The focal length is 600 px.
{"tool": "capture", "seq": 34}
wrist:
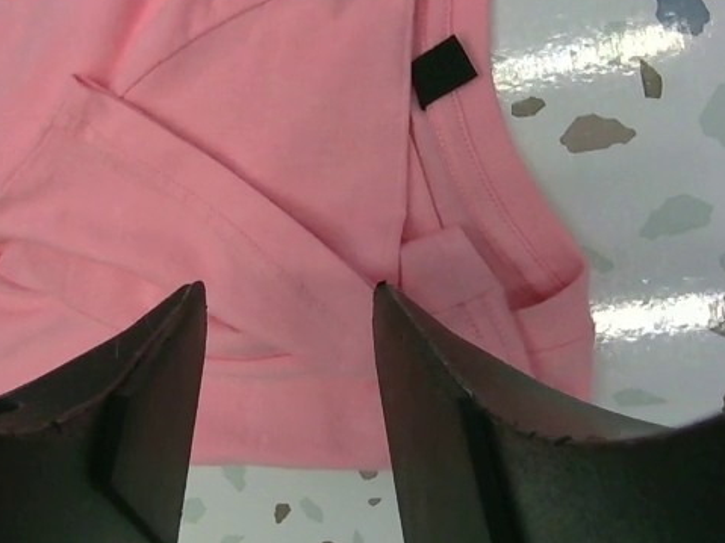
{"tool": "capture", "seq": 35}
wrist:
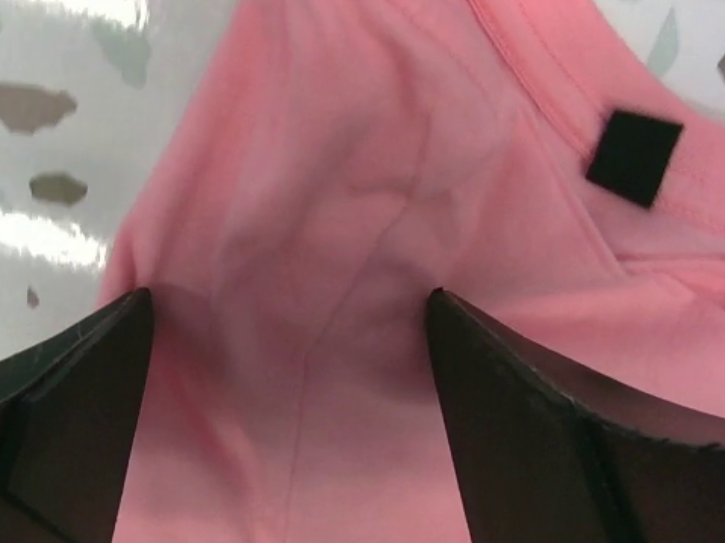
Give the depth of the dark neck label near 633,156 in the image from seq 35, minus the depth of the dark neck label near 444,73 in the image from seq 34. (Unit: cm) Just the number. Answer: -5.9
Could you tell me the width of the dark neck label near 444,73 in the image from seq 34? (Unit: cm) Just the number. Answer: 2.0
